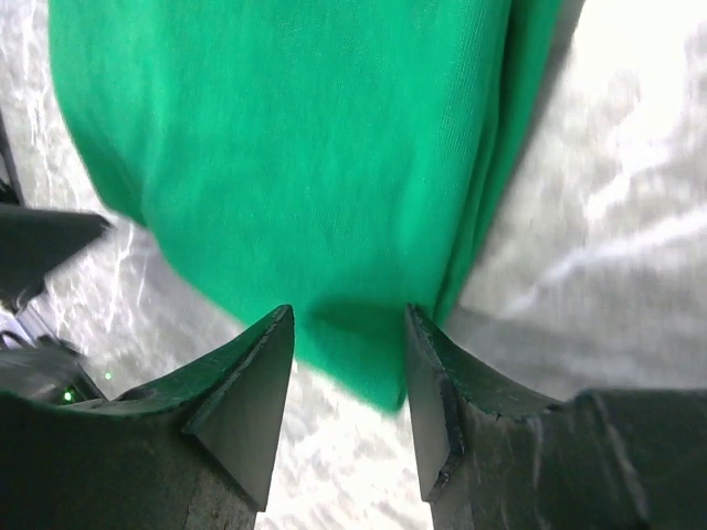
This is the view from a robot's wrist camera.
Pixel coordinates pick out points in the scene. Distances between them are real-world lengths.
Say how far the point at (669, 150) is from the point at (471, 119).
Answer: Approx. 4.5 cm
What is the depth value of the point at (471, 119)?
Answer: Approx. 10.9 cm
Which is nearer to the camera, would you say: the point at (669, 150) or the point at (37, 188)?
Answer: The point at (669, 150)
Is the point at (607, 214) set back farther from the camera than the point at (209, 449)? Reply YES or NO.
Answer: YES
Given 20 cm, is the point at (292, 501) nearer the camera than that? Reply YES or NO.
Answer: NO
